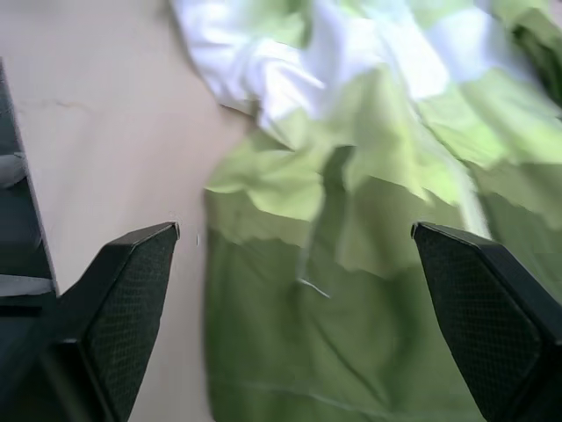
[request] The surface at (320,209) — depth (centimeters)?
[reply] 22.5
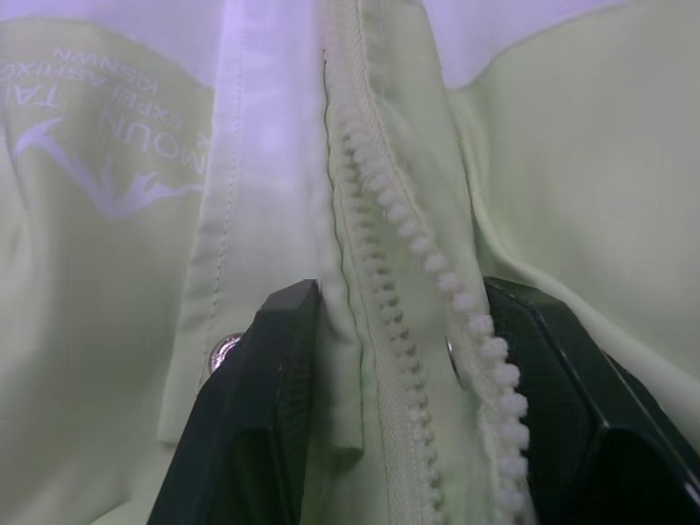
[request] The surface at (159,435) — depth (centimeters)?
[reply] 8.9
